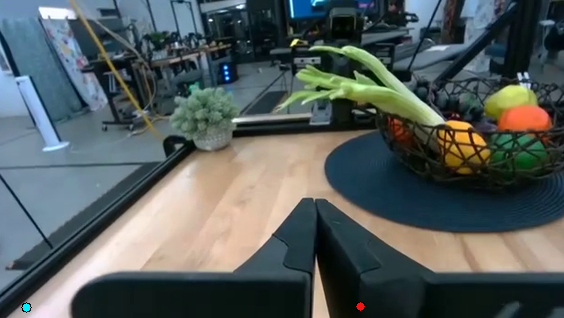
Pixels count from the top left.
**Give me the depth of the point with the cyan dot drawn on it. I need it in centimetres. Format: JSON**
{"answer_cm": 33.0}

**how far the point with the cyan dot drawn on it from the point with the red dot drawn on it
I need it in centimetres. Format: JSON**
{"answer_cm": 42.7}

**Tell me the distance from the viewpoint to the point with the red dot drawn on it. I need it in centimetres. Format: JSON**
{"answer_cm": 6.0}

